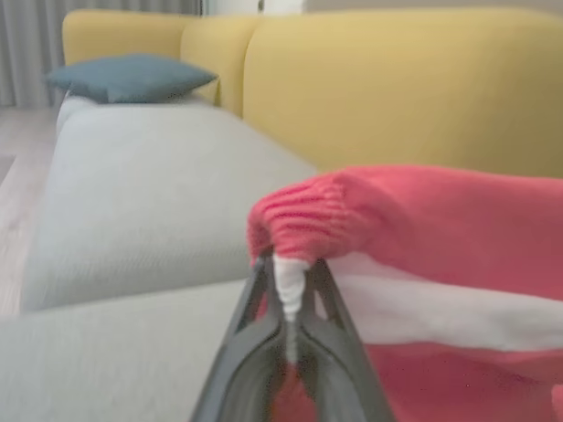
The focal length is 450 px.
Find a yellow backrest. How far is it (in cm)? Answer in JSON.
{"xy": [444, 87], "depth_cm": 67.9}
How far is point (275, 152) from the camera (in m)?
1.05
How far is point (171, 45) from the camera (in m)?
2.62
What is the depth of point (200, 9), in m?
3.46
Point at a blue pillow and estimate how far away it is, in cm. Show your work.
Pixel: (135, 78)
Endpoints: (46, 78), (215, 78)
Size in the image = 215 − 46 = 169 px
Real size ≈ 63.3 cm
Depth = focal length × real size / size in the image = 450 × 63.3 / 169 = 168.6 cm
